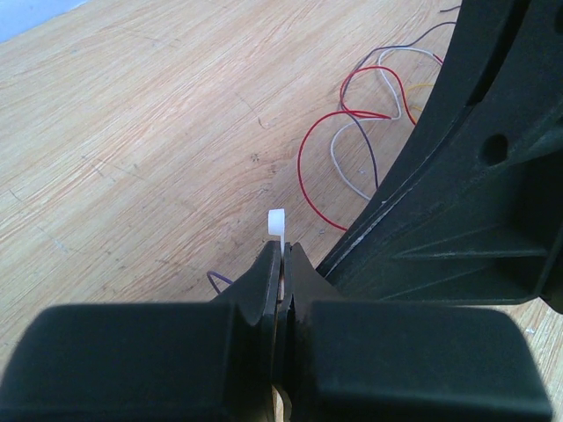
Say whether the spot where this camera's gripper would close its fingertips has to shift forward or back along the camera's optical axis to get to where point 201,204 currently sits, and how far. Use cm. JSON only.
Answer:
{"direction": "forward", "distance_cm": 12.3}

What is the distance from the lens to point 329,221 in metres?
0.263

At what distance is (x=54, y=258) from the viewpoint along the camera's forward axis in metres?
0.247

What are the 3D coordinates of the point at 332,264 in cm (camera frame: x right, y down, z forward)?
(1.8, 1.9, 12.4)

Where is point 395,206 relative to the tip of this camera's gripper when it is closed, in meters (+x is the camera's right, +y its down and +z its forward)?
(0.043, -0.020, -0.039)

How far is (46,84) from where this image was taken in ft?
1.151

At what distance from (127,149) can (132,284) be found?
129mm

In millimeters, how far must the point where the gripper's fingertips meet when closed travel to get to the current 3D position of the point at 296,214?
120

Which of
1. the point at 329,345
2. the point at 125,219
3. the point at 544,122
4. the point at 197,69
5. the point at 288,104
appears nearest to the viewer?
the point at 329,345

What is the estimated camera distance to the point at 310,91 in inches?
13.64

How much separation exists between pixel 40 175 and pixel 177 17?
26.1cm

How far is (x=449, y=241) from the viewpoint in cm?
11.7

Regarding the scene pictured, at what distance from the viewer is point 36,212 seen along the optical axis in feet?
0.877

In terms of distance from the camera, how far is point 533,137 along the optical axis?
82mm

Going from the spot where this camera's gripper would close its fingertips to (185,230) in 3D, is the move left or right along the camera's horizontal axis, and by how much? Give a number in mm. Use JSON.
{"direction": "left", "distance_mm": 66}

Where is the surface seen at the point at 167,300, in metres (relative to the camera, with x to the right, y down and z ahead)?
(-0.077, 0.059, 0.230)

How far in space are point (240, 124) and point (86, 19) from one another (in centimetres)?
27.1

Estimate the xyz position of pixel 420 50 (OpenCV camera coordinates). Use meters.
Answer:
(0.156, -0.182, 0.384)

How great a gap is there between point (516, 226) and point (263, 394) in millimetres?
101

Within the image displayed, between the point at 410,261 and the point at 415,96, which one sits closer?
the point at 410,261

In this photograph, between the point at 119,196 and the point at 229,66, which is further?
the point at 229,66

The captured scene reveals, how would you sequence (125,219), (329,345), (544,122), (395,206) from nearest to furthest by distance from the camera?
1. (329,345)
2. (544,122)
3. (395,206)
4. (125,219)

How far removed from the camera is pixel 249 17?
0.423 meters

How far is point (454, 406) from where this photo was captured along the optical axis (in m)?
0.029

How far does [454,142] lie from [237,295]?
0.075 metres

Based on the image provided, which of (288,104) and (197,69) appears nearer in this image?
(288,104)

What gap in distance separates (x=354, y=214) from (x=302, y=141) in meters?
0.086
